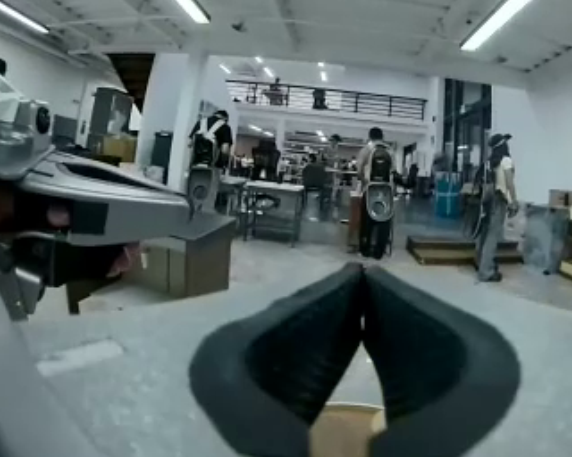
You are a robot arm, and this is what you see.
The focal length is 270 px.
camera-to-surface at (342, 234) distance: 409 centimetres
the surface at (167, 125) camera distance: 466 centimetres
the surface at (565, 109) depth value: 215 centimetres
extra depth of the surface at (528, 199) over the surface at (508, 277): 64 centimetres
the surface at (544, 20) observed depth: 145 centimetres
